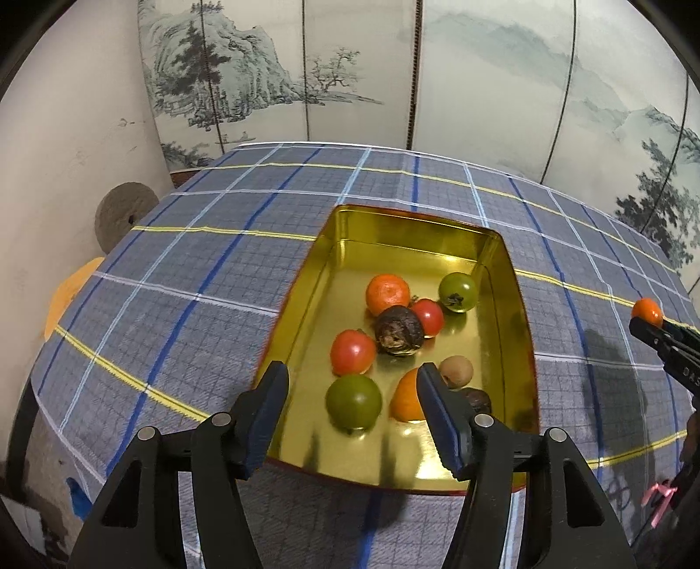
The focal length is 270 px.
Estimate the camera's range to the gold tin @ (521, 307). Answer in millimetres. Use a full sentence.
The range from the camera to the gold tin @ (521, 307) is 179 millimetres.
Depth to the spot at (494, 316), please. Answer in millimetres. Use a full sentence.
The spot at (494, 316) appears at a camera distance of 230 millimetres.
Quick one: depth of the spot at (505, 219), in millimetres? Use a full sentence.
The distance from the camera to the spot at (505, 219) is 347 millimetres.
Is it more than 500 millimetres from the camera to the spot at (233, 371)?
nope
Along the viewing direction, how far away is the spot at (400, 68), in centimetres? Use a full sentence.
Measured from the camera, the spot at (400, 68) is 59.9 centimetres away.
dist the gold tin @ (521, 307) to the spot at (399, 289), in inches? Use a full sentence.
The real-world distance between the gold tin @ (521, 307) and the spot at (399, 289) is approximately 4.0 inches.
